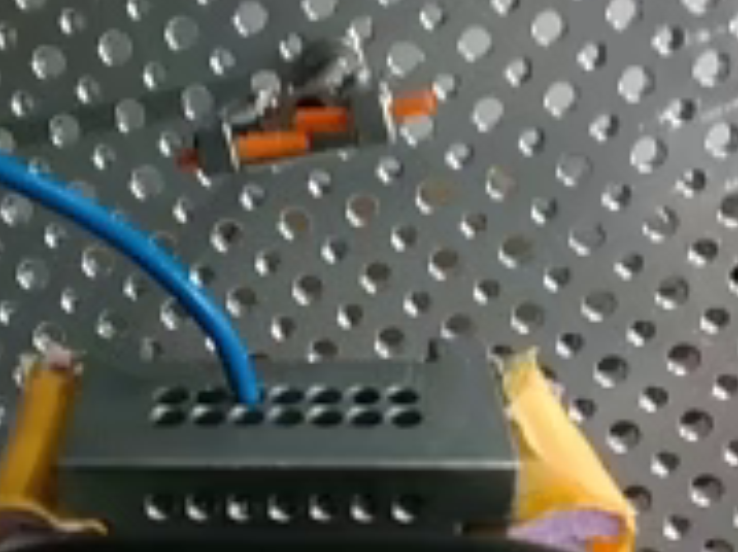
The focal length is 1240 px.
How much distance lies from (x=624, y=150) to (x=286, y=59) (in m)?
0.097

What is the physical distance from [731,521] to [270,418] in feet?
0.947

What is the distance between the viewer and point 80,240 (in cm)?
35.9

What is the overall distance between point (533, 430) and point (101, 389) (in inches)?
1.65

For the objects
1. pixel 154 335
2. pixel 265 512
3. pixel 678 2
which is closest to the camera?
pixel 265 512

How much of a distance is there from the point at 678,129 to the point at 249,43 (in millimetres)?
121

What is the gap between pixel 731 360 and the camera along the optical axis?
1.195ft

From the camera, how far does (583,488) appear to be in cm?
11.6

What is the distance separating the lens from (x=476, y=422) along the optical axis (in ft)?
0.381

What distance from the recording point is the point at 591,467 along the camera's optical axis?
11.9 cm

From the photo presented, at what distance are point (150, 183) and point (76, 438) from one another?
24.9cm

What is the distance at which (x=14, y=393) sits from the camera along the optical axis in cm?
37.0

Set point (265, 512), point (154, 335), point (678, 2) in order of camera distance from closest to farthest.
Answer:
1. point (265, 512)
2. point (678, 2)
3. point (154, 335)

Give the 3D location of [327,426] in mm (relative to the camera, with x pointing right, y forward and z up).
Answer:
(-4, 115, -14)

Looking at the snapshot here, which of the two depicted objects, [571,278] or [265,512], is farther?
[571,278]

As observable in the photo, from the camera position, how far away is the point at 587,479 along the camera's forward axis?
4.60 inches

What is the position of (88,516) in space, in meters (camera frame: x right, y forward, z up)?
(-0.025, 0.112, -0.022)

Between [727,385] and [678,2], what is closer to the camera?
[678,2]

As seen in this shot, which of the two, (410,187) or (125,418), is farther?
(410,187)

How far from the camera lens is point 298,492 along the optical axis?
111 millimetres

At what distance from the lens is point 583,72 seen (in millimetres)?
346

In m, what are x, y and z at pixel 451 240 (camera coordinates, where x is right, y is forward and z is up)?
(0.023, 0.357, 0.010)

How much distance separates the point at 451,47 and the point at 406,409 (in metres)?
0.241
